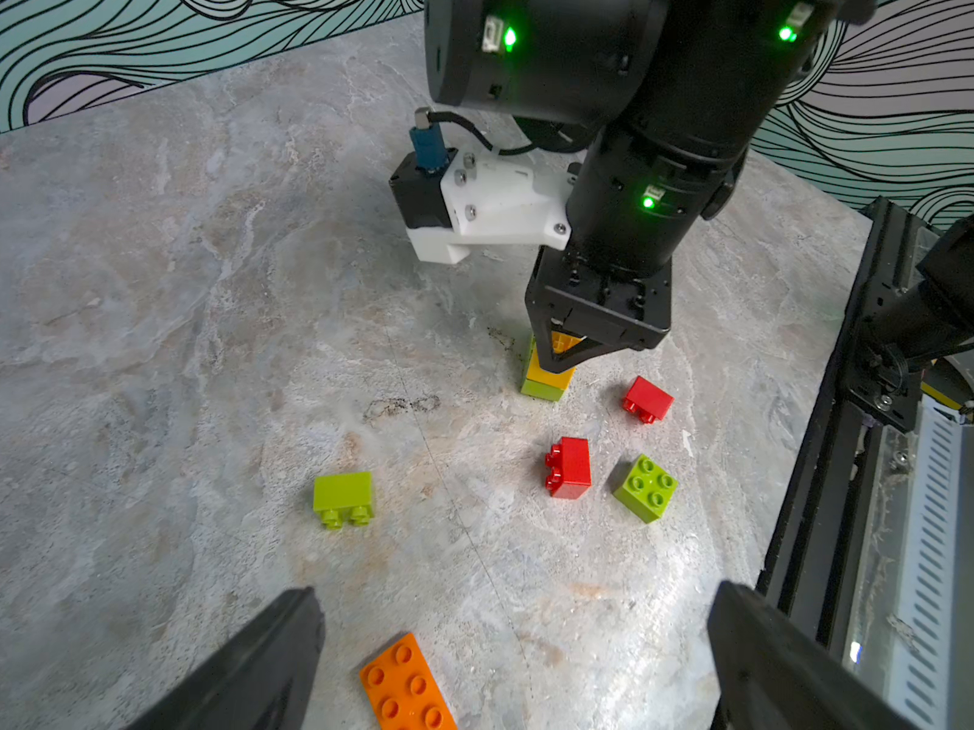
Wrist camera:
A curtain drawn sideways across the camera's view hides the orange brick at (x=401, y=688) sooner than the small lime brick at (x=644, y=493). Was it drawn from the left or right?
Left.
Which direction should a lid resting on the small lime brick at (x=644, y=493) be shifted in the image to cover the orange brick at (x=401, y=688) instead, right or left?
Left.
